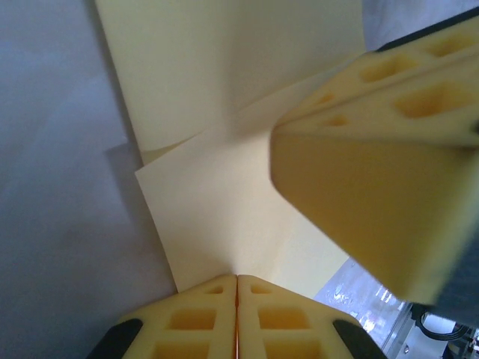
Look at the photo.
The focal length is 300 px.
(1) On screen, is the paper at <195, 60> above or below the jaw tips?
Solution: above
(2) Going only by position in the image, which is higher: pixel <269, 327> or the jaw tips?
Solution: the jaw tips
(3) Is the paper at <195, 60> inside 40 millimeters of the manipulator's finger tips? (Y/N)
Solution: N
